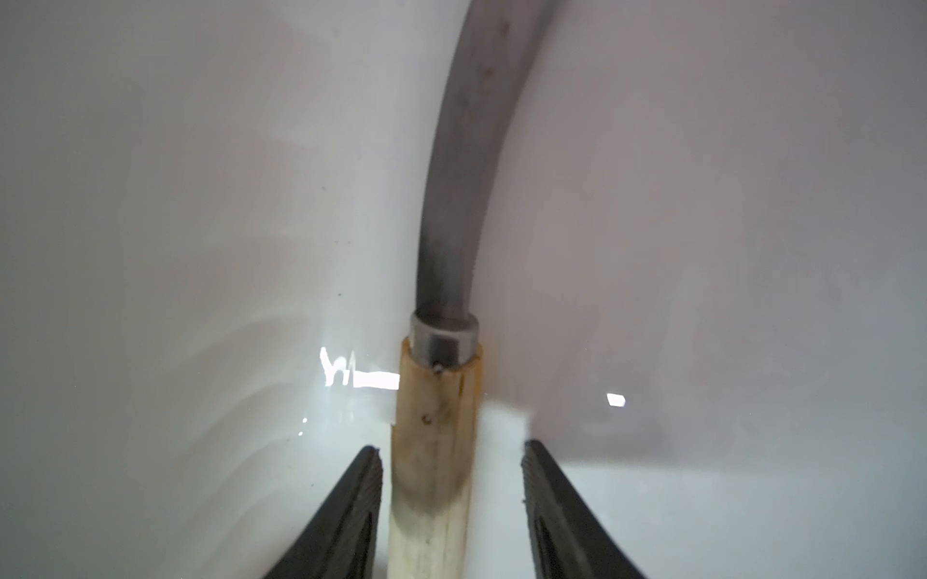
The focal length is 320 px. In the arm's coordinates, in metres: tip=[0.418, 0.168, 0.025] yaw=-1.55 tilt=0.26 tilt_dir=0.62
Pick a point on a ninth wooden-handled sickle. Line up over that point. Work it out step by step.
Ninth wooden-handled sickle: pixel (436, 410)
Going straight down, the gripper lands at: (455, 465)
Error right in the picture ≈ -0.001 m
Error up in the picture ≈ 0.029 m
Picture right, in the arm's axes = (cos(yaw), sin(yaw)) = (cos(-1.55), sin(-1.55)) = (0.021, -1.000)
Picture up, in the arm's axes = (-sin(yaw), cos(yaw)) = (1.000, 0.021)
Move = error right × picture right + error up × picture up = -0.001 × (0.021, -1.000) + 0.029 × (1.000, 0.021) = (0.029, 0.002) m
Target = tip + move = (0.418, 0.168) + (0.029, 0.002) = (0.447, 0.170) m
Length of the move = √(0.029² + 0.002²) = 0.029 m
Already lined up (within 0.02 m)? 0.029 ≥ 0.02, so no
